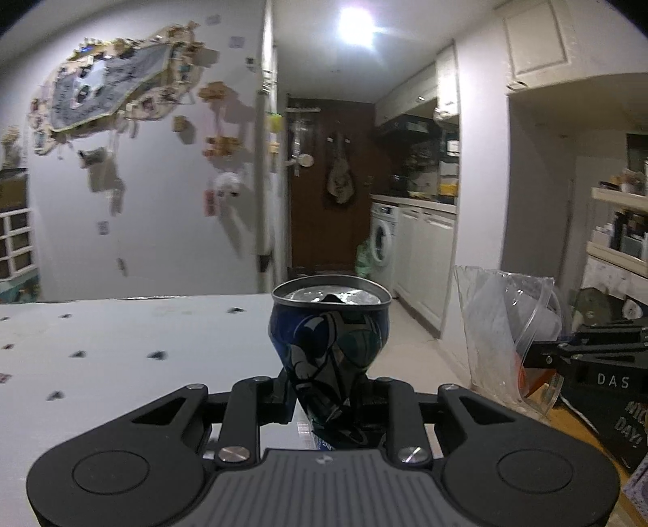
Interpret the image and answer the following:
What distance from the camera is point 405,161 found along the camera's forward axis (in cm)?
306.8

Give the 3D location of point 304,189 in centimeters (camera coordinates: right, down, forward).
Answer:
(-20.4, -111.3, 304.7)

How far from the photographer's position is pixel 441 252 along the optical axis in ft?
5.975

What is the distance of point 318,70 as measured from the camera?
1.963 metres

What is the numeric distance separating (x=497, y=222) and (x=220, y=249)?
122.0cm

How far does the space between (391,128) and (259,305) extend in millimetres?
2566

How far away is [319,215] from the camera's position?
3.168m

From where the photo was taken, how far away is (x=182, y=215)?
3.411ft

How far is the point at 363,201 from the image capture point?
10.498 feet

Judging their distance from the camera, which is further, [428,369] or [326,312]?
[428,369]

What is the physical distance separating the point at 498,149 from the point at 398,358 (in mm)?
1306

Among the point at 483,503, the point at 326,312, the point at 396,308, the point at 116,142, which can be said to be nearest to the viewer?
the point at 483,503

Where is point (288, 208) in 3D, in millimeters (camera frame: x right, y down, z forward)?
(-369, -909, 3037)

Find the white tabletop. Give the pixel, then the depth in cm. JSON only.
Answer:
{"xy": [122, 345], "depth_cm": 42.1}

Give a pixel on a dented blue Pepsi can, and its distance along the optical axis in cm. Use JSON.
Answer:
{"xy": [330, 345], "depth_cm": 10.3}

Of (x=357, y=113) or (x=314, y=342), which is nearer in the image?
(x=314, y=342)

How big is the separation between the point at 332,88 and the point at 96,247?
2.495 meters

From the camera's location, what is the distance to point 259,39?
2.748ft

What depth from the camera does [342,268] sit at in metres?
3.411
